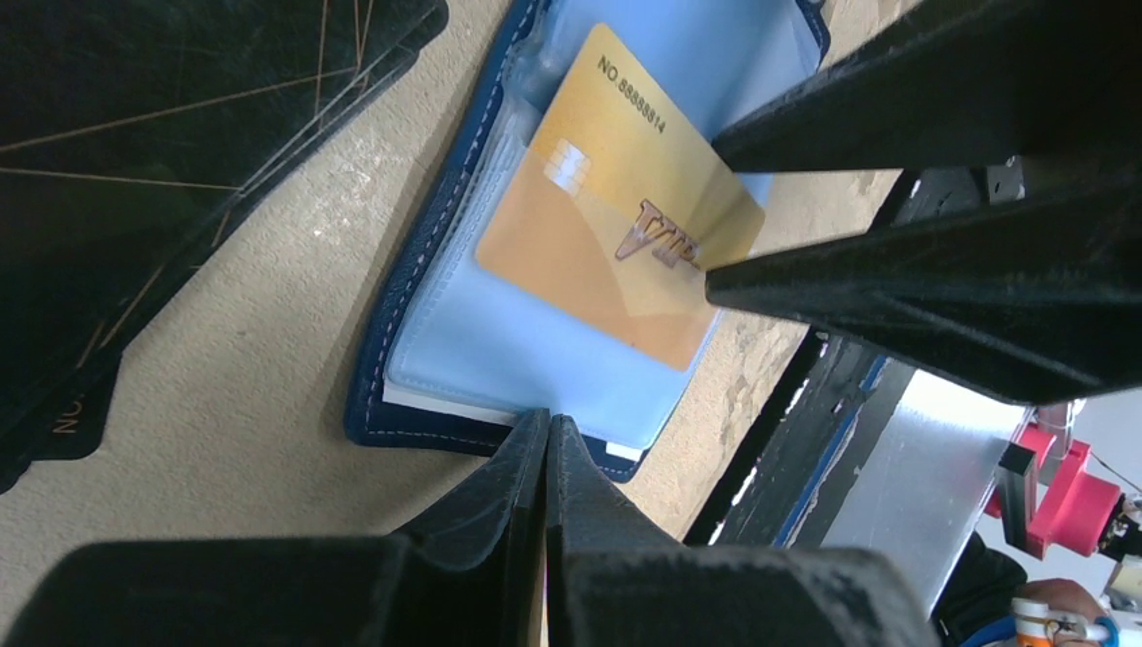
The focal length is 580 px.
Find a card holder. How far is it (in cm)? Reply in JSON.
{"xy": [477, 356], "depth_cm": 12.9}
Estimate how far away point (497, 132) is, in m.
0.115
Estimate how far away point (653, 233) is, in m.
0.146
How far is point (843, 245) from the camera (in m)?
0.116
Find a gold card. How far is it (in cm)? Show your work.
Position in the image: (628, 212)
Endpoints: (577, 316), (683, 114)
Size in the image = √((683 − 577)² + (316 − 114)²) = 228 px
Physical size ≈ 5.4 cm
Depth = focal length × physical size / size in the image = 580 × 5.4 / 228 = 13.7 cm
